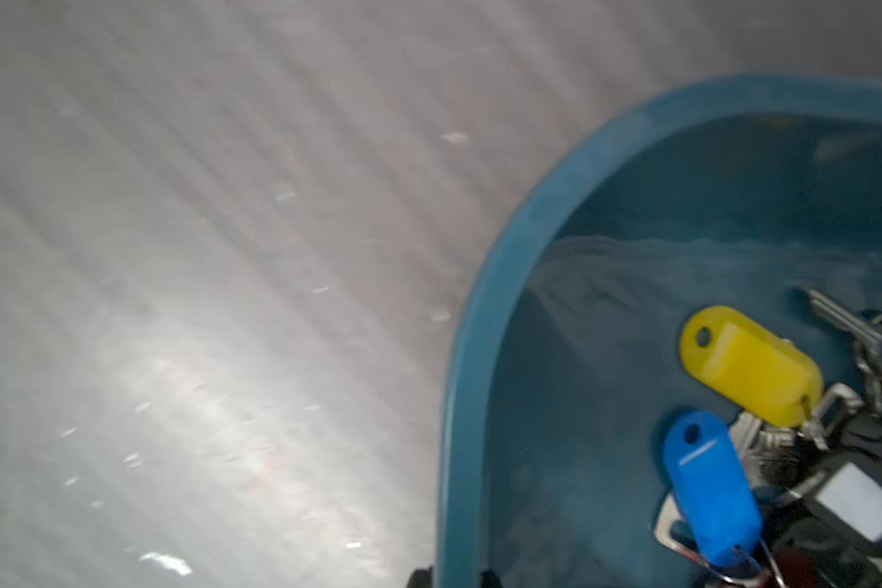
Q1. How long is it, the blue tag at (712, 488) in centimetres?
A1. 5.0

Q2. How long is it, the yellow-tagged key at (739, 358) in centimetres?
A2. 4.9

Q3. What's the blue tag at (712, 488)'s width in centimetres?
A3. 2.3

Q4. In this picture, how far from the camera is the blue tag at (712, 488) in centimetres?
A4. 15.0

Q5. How far is the yellow-tagged key at (739, 358) from me, looking through this camera in centimetres?
A5. 14.9

